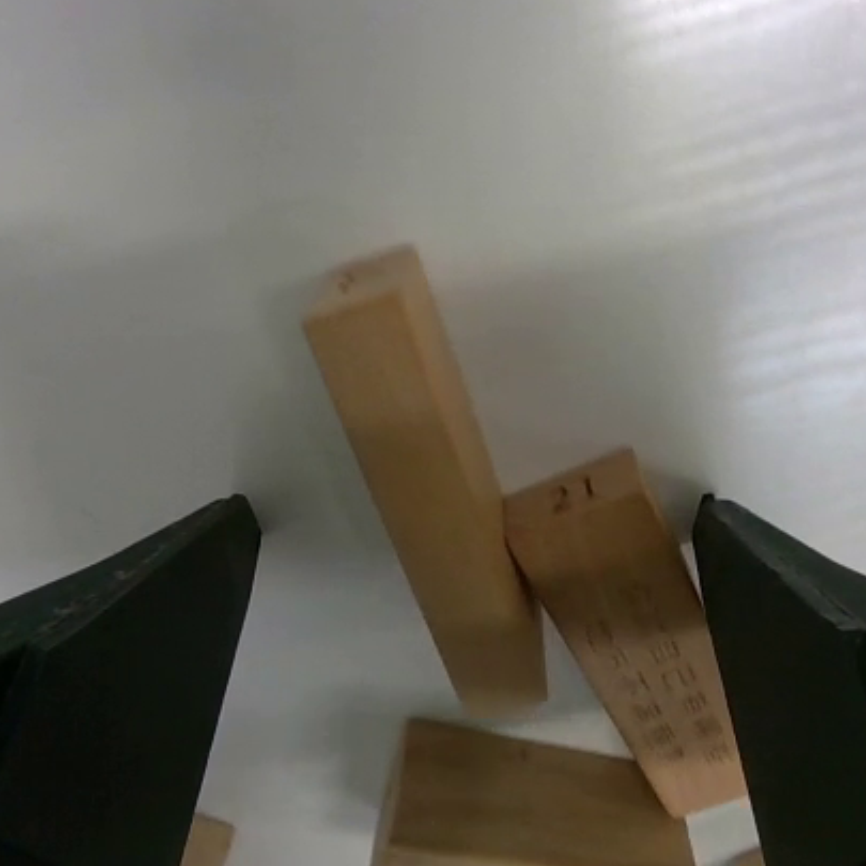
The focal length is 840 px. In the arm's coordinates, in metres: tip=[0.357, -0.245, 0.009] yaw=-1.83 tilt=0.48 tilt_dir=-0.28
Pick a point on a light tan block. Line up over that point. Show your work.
Light tan block: pixel (593, 544)
Going straight down, the gripper lands at: (470, 515)
Offset right in the picture ≈ 0.020 m
Offset up in the picture ≈ 0.001 m
Picture right, in the arm's axes = (cos(yaw), sin(yaw)) = (cos(-1.83), sin(-1.83)) = (-0.256, -0.967)
Picture up, in the arm's axes = (-sin(yaw), cos(yaw)) = (0.967, -0.256)
Move = offset right × picture right + offset up × picture up = 0.020 × (-0.256, -0.967) + 0.001 × (0.967, -0.256) = (-0.004, -0.020) m
Goal = tip + move = (0.357, -0.245) + (-0.004, -0.020) = (0.353, -0.265) m
Distance to move = √((-0.004)² + (-0.020)²) = 0.02040 m
Lined up to begin with (within 0.02 m)? 0.02040 ≥ 0.02, so no
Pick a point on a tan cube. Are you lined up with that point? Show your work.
Tan cube: pixel (503, 828)
Going straight down, the gripper lands at: (470, 515)
Offset right in the picture ≈ 0.005 m
Offset up in the picture ≈ -0.058 m
Picture right, in the arm's axes = (cos(yaw), sin(yaw)) = (cos(-1.83), sin(-1.83)) = (-0.256, -0.967)
Picture up, in the arm's axes = (-sin(yaw), cos(yaw)) = (0.967, -0.256)
Move = offset right × picture right + offset up × picture up = 0.005 × (-0.256, -0.967) + (-0.058) × (0.967, -0.256) = (-0.057, 0.010) m
Goal = tip + move = (0.357, -0.245) + (-0.057, 0.010) = (0.300, -0.235) m
Distance to move = √((-0.057)² + 0.010²) = 0.058 m
Lined up (within 0.02 m)? 0.058 ≥ 0.02, so no
